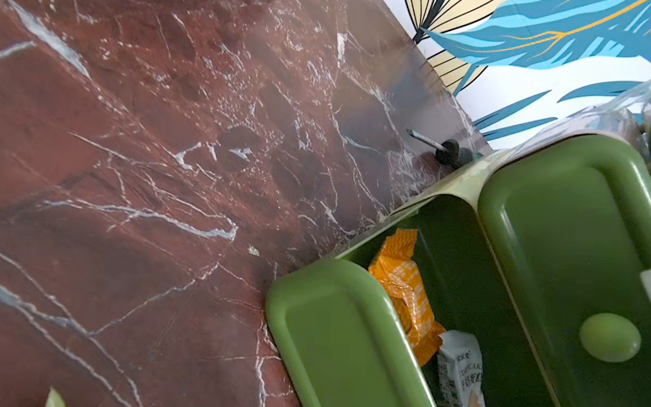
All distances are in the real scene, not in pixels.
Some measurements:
- dist the point at [225, 372] to the point at [5, 98]: 142 mm
- real distance the point at [522, 109] to the point at [57, 220]: 659 mm
- the point at [5, 98] depth value: 130 mm
